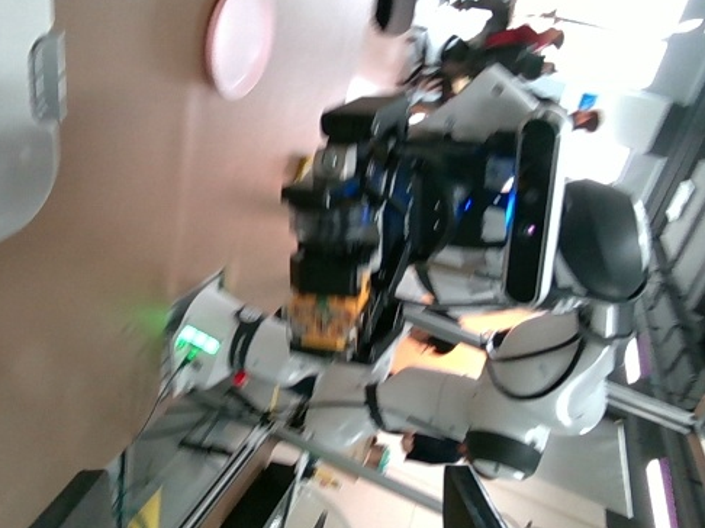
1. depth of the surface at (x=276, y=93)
~44.6 in.
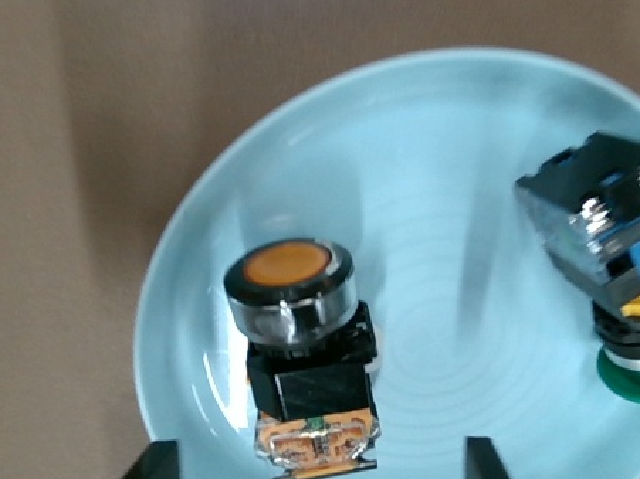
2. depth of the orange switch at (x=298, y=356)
~5.8 in.
